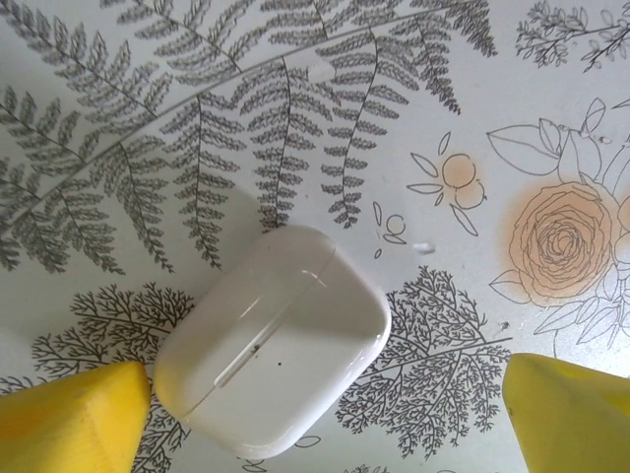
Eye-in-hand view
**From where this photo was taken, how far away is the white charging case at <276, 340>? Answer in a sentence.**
I'd say 9.4 centimeters.

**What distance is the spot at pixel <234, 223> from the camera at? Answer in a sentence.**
It's 10.6 centimeters away.

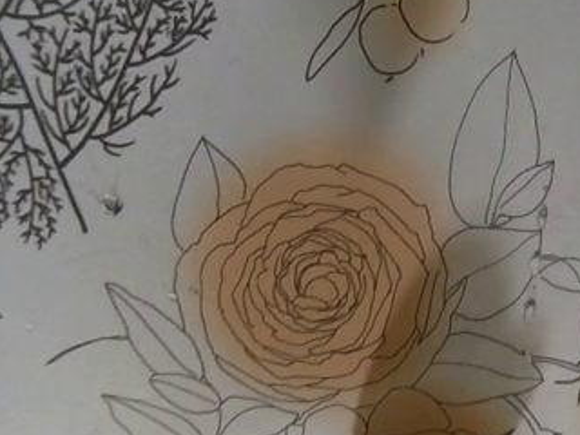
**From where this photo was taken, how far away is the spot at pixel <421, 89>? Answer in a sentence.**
I'd say 10.2 centimeters.

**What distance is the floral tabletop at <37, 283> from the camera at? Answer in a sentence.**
It's 10.2 centimeters away.

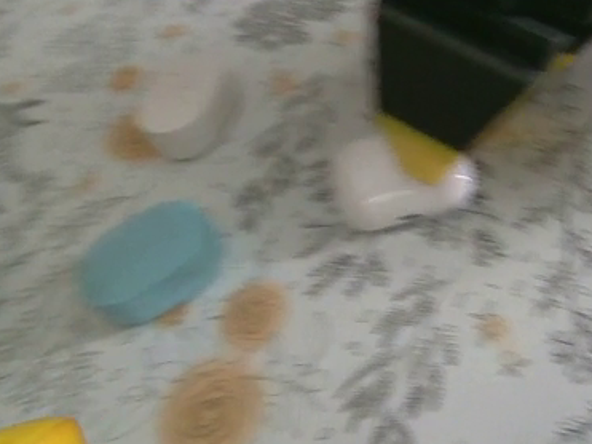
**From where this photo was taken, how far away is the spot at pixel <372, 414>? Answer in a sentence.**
I'd say 22.2 centimeters.

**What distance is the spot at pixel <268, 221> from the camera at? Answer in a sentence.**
It's 29.0 centimeters away.

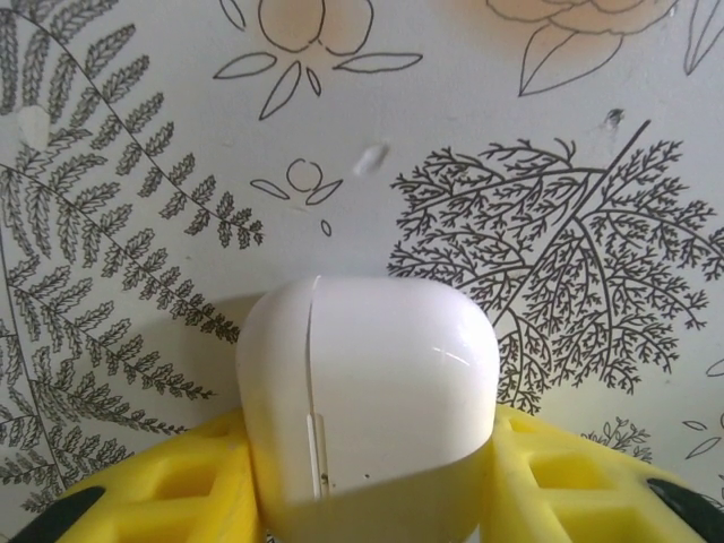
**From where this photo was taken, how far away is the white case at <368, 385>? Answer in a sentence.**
I'd say 6.4 centimeters.

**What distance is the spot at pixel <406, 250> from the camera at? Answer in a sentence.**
It's 8.0 centimeters away.

